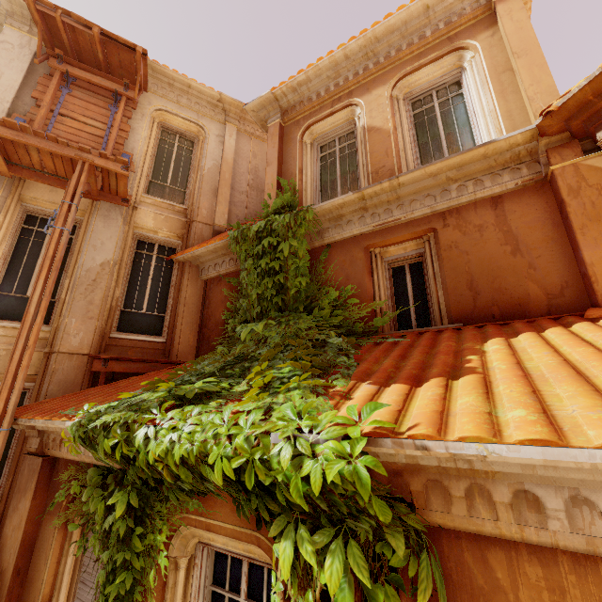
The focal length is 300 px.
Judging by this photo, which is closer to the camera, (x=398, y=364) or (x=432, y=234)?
(x=398, y=364)

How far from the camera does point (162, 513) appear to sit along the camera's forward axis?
3242 millimetres

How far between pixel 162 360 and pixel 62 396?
1.81 metres

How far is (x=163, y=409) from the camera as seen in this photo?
2.97 metres

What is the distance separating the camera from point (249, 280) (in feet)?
21.0

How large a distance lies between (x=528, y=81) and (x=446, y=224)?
247 centimetres

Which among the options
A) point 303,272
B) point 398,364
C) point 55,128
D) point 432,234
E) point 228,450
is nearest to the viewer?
point 228,450

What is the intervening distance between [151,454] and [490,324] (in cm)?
434

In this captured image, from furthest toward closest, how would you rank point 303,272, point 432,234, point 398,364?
point 303,272, point 432,234, point 398,364

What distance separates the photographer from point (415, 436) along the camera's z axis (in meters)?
1.72

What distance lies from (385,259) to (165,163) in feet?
23.8

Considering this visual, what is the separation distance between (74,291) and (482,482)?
7.70 m

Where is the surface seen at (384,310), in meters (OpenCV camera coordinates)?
(1.47, 0.17, 5.31)

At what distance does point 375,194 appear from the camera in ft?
17.8

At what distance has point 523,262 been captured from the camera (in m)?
4.29

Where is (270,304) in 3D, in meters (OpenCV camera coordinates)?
(-0.62, 0.07, 6.12)

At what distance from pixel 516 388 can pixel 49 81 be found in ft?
36.9

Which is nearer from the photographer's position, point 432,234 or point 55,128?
point 432,234

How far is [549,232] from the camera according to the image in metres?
4.23

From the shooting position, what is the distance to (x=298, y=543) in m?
2.02

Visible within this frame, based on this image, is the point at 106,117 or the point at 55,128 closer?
the point at 55,128

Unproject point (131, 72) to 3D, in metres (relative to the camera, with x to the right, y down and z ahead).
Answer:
(-4.55, -6.12, 8.07)

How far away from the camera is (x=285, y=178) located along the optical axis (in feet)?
24.0
